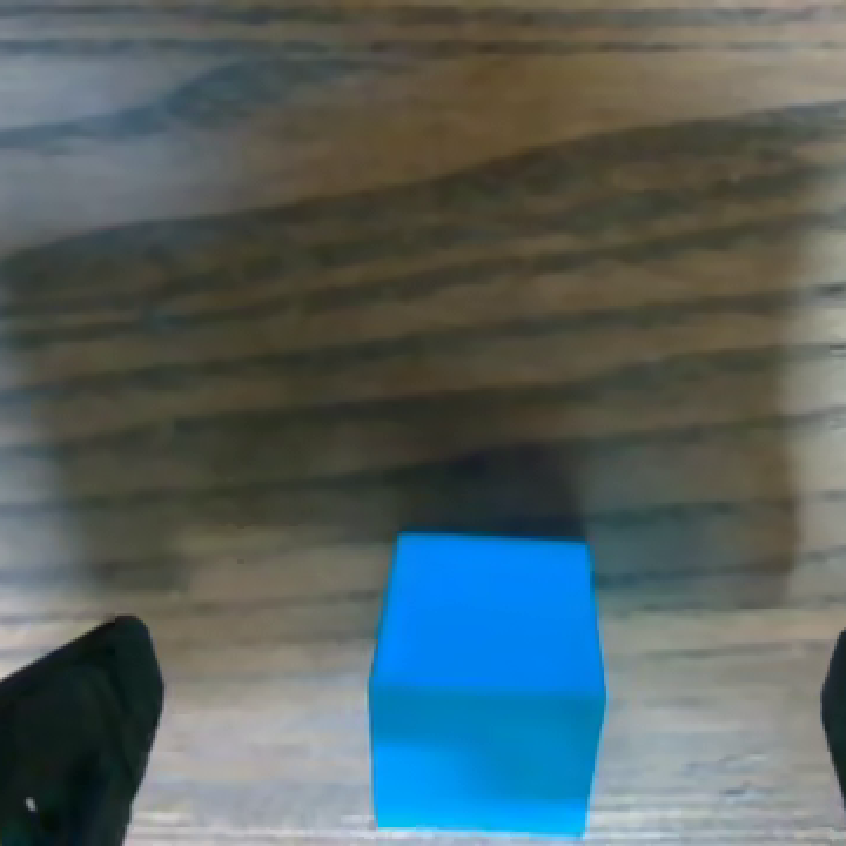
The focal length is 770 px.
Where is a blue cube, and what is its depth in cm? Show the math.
Position in the image: (487, 677)
Edge pixels: (372, 678), (605, 689)
Size in the image = sqrt((605 - 372)^2 + (689 - 678)^2) = 233 px
Physical size: about 2.5 cm
Distance = focal length * physical size / size in the image = 770 * 2.5 / 233 = 8.3 cm
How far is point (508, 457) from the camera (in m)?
0.10
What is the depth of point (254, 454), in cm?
9.9
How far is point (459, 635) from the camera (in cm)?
8.9
